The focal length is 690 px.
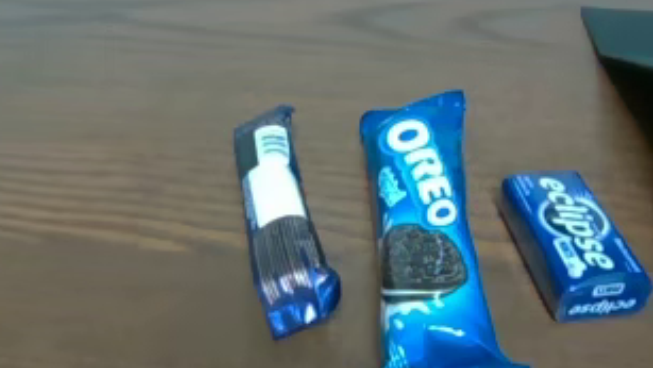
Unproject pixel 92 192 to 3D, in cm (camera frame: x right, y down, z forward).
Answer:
(-12.6, 0.5, 36.4)

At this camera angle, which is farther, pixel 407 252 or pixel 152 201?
pixel 152 201

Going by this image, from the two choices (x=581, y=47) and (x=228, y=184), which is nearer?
(x=228, y=184)

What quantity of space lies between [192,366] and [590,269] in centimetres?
17.1

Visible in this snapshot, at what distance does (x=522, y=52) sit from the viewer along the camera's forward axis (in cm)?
48.7

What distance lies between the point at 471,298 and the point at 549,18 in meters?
0.33

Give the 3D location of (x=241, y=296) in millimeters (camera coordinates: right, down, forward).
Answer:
(-39, 51, 310)

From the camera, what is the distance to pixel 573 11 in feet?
1.76

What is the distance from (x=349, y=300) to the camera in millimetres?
310

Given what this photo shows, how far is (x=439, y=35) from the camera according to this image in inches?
19.90

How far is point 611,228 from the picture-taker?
316 mm

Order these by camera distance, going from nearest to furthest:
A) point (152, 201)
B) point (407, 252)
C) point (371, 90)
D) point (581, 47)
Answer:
point (407, 252), point (152, 201), point (371, 90), point (581, 47)

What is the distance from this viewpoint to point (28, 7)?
541mm

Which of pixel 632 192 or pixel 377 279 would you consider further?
pixel 632 192

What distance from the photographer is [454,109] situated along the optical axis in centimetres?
36.4

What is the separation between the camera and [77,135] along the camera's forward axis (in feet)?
1.33

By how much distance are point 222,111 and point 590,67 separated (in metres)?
0.25

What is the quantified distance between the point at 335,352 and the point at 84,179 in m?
0.18

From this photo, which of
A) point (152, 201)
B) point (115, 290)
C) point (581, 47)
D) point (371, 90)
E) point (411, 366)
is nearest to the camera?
point (411, 366)

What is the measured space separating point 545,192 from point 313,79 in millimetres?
181

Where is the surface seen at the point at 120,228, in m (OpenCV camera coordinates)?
(-0.105, 0.023, 0.344)

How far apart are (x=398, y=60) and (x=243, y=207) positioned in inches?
7.07

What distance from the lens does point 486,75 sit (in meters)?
0.46
